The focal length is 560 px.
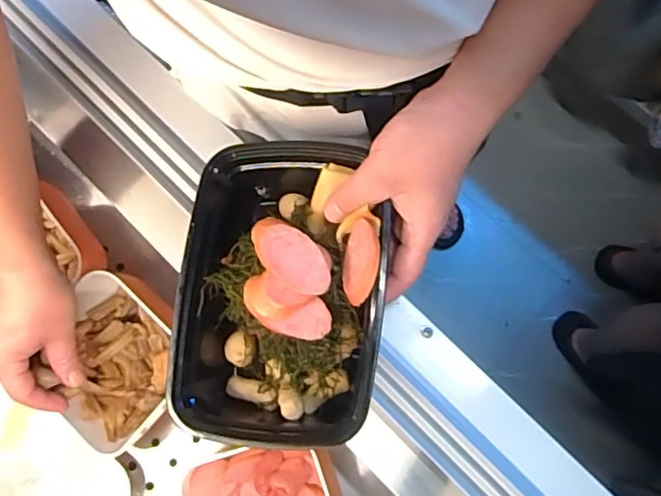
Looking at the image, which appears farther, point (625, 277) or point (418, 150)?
point (625, 277)

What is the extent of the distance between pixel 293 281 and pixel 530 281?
1251 mm

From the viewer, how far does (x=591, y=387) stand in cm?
133.2

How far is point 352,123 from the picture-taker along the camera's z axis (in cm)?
45.1

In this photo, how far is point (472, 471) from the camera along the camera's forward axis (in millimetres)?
449

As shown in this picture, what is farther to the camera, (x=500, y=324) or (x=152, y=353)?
(x=500, y=324)

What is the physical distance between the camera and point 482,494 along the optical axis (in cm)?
44.4

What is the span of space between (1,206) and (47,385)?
0.607 feet

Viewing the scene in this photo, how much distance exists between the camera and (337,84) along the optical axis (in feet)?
1.245

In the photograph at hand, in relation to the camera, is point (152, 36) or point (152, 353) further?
point (152, 353)

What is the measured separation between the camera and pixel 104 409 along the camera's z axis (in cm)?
60.3

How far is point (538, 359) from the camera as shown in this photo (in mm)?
1399

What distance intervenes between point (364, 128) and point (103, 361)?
37.8 cm

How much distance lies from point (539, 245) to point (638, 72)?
0.492 meters

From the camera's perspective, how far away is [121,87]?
50.3cm

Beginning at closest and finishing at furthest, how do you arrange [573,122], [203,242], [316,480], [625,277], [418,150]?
1. [418,150]
2. [203,242]
3. [316,480]
4. [625,277]
5. [573,122]

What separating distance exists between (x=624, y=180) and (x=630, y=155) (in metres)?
0.068

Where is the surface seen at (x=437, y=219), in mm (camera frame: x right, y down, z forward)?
(73, -19, 384)

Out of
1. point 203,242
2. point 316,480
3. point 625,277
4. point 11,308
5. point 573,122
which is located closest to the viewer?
point 203,242

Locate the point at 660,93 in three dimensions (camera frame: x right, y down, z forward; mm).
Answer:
(786, -369, 1333)

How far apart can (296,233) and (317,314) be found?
0.192 feet

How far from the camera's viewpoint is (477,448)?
1.482ft

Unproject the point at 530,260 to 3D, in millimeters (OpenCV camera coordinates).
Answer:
(542, 33, 1514)
